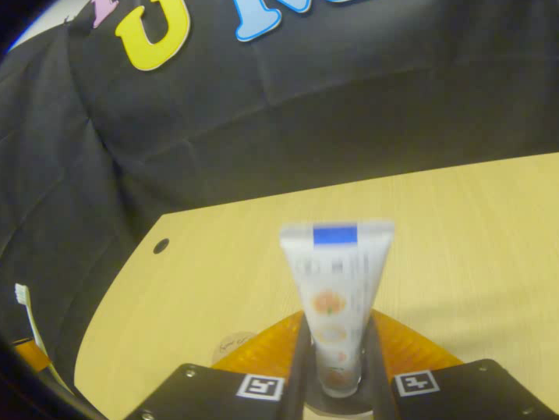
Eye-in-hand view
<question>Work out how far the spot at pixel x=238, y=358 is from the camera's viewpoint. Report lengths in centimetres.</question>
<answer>The spot at pixel x=238, y=358 sits about 9.3 cm away.</answer>
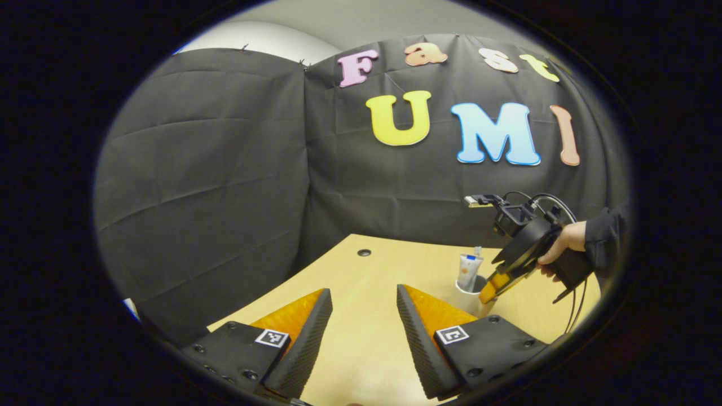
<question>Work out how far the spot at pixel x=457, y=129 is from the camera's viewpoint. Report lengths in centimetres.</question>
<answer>The spot at pixel x=457, y=129 sits about 68.5 cm away.</answer>
